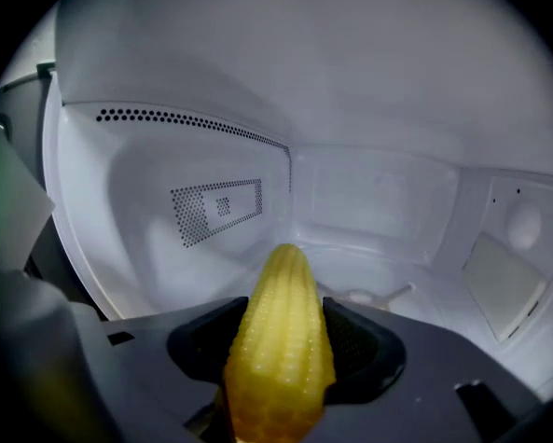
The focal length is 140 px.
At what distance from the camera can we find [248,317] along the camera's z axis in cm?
7.3

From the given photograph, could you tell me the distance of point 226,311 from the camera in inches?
2.59

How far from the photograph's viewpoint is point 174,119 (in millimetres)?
90

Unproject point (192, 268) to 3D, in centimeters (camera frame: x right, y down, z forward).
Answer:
(-8.7, 4.7, 13.0)

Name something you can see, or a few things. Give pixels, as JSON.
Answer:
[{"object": "corn", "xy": [280, 317]}, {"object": "microwave", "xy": [378, 204]}, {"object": "small hub", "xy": [379, 299]}]

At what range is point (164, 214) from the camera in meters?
0.102

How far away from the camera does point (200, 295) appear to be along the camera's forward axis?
0.139 m

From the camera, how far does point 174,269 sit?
11.4cm

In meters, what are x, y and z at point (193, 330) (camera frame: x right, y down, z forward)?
(-0.035, 0.044, 0.045)

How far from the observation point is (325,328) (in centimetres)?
7.2

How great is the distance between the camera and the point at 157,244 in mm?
99
